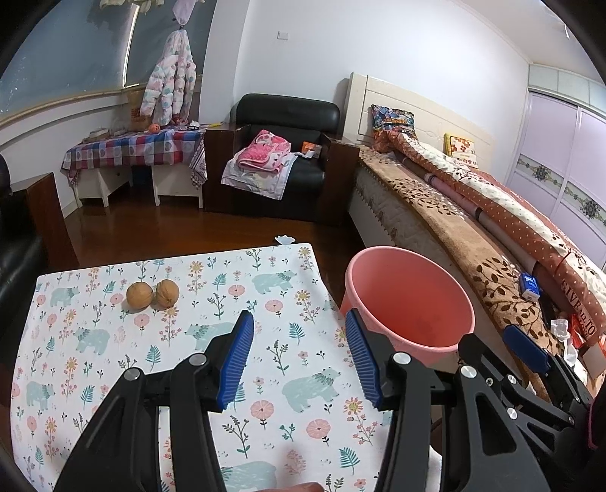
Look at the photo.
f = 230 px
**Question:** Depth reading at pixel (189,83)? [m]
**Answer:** The depth is 1.20 m.

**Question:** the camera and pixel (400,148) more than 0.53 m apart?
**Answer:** Yes.

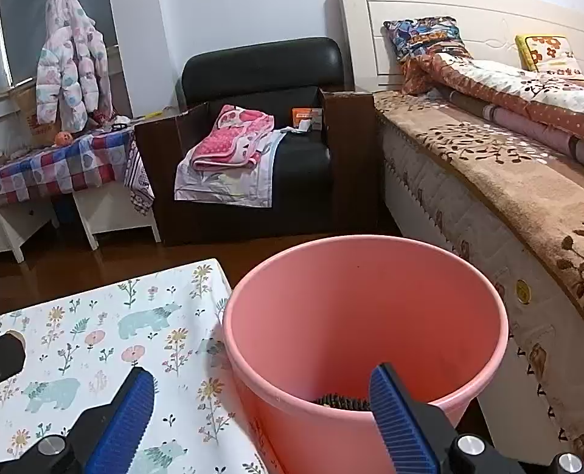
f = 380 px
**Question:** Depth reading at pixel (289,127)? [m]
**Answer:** The depth is 1.56 m.

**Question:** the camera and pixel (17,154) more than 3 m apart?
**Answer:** No.

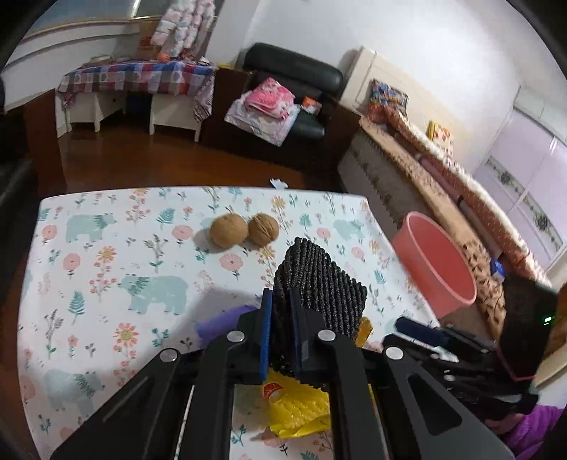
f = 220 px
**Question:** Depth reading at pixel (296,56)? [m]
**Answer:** The depth is 1.26 m.

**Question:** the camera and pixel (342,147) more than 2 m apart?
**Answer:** No.

